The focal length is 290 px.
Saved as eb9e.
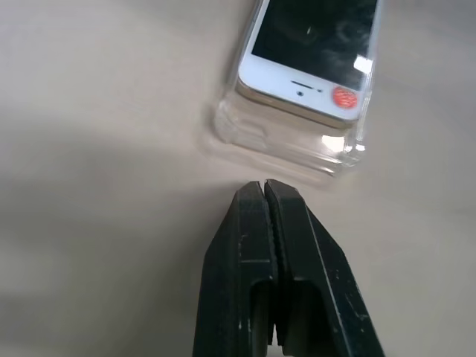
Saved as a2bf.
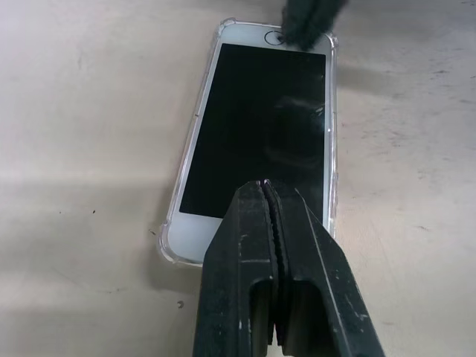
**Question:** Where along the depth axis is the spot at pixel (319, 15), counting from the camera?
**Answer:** approx. 5.1 inches

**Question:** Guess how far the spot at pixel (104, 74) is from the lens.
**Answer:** approx. 5.4 inches

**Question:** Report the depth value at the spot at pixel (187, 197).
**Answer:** approx. 4.2 inches

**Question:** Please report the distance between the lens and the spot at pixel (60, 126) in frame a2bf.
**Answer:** approx. 5.0 inches

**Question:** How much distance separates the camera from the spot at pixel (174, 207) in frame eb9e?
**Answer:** approx. 3.9 inches

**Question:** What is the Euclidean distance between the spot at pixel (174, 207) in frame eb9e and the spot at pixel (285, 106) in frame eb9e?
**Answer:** approx. 2.1 inches

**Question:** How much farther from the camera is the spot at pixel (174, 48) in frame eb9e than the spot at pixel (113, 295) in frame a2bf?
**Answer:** 0.8 inches

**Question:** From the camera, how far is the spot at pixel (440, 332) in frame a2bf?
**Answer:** approx. 3.5 inches

